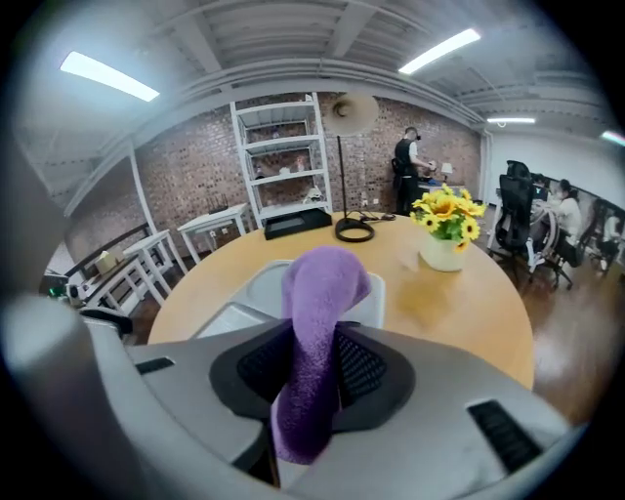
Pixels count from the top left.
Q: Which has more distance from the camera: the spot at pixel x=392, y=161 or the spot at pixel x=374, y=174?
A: The more distant is the spot at pixel x=374, y=174.
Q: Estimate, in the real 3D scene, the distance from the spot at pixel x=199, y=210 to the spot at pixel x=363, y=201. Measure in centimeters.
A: That's roughly 297cm.
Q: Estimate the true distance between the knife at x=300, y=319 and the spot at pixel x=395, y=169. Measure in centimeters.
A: I can't answer that: there isn't a knife in the photo.
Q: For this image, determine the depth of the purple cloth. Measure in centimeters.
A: I'd estimate 8cm.
